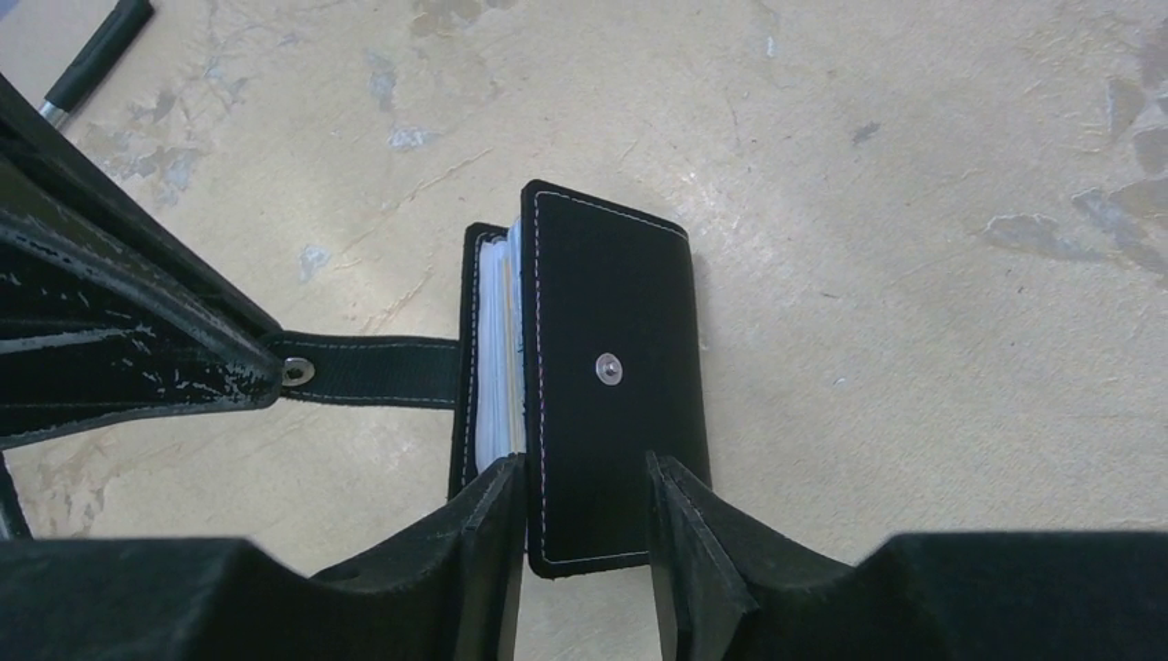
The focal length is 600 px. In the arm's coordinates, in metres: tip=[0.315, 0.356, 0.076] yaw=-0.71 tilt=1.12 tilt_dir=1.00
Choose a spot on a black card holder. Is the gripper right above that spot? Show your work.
Black card holder: at (610, 310)
Spot straight below the gripper: (587, 485)
Offset right in the image: about 0.004 m
Offset up in the image: about 0.050 m
Image right, in the arm's axes = (cos(yaw), sin(yaw)) = (cos(-0.71), sin(-0.71)) = (0.758, -0.652)
Image up, in the arm's axes = (-sin(yaw), cos(yaw)) = (0.652, 0.758)
Move = offset right * image right + offset up * image up = 0.004 * (0.758, -0.652) + 0.050 * (0.652, 0.758) = (0.036, 0.035) m
New position = tip + move = (0.315, 0.356) + (0.036, 0.035) = (0.351, 0.391) m
Distance to move = sqrt(0.036^2 + 0.035^2) = 0.050 m
Lined up (within 0.02 m)? 0.050 >= 0.02, so no
